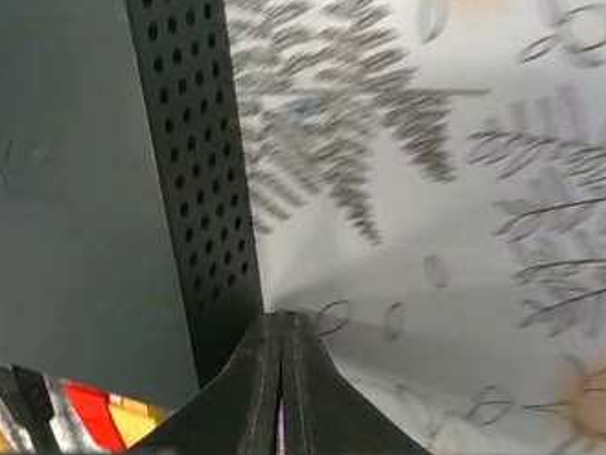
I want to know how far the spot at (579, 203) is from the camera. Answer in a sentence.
The estimated depth of the spot at (579, 203) from the camera is 11.3 cm.

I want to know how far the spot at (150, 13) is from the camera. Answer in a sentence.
The estimated depth of the spot at (150, 13) from the camera is 11.0 cm.

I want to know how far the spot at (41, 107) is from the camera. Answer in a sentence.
The estimated depth of the spot at (41, 107) from the camera is 12.0 cm.

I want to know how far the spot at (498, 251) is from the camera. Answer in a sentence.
The estimated depth of the spot at (498, 251) from the camera is 12.2 cm.

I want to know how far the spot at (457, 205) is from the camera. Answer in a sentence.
The estimated depth of the spot at (457, 205) from the camera is 12.2 cm.

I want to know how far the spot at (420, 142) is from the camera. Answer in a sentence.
The estimated depth of the spot at (420, 142) from the camera is 12.0 cm.

